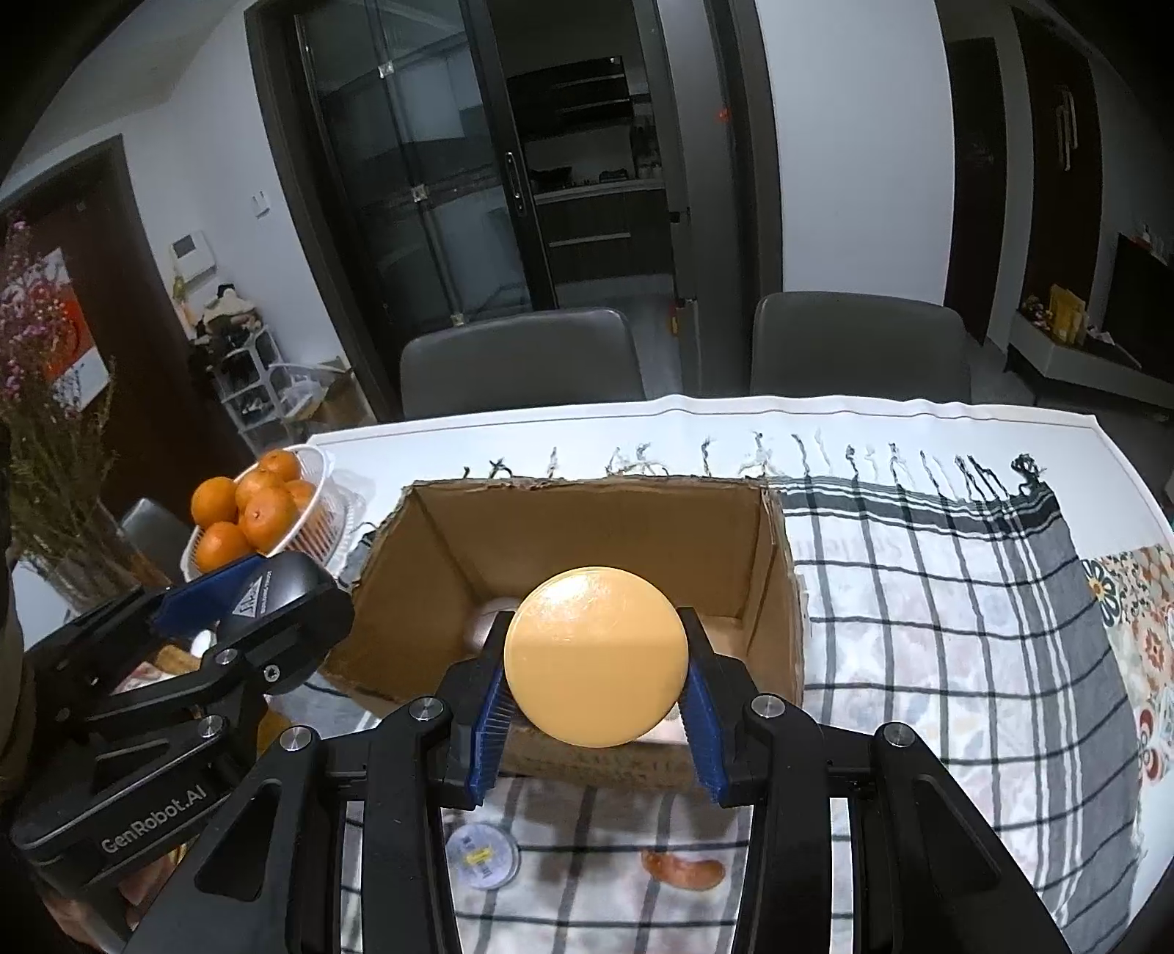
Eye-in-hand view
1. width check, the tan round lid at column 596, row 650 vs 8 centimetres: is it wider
No.
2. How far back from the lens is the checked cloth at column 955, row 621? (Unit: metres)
Approximately 0.284 metres.
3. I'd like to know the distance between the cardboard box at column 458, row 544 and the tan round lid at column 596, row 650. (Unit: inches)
Approximately 9.9 inches.
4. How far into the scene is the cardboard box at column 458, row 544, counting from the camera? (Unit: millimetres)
Approximately 322 millimetres.
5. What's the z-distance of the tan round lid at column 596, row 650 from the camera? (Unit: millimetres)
Approximately 91 millimetres.
